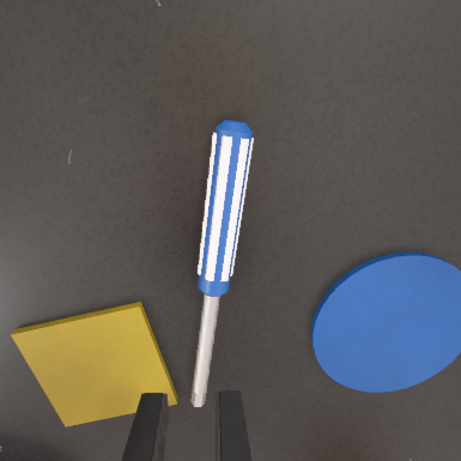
TCP aim correction toward the coaster near (394,322)	Right by 10 centimeters, then up by 0 centimeters.
the tile near (96,363) side-to-side offset from the jaws	Left by 5 centimeters.
left-right and up-down from the gripper's centerline to the screwdriver near (219,235)	Right by 1 centimeter, then up by 5 centimeters.
camera depth of the screwdriver near (219,235)	16 centimeters.
claw alignment to the surface at (298,43)	Right by 4 centimeters, then up by 12 centimeters.
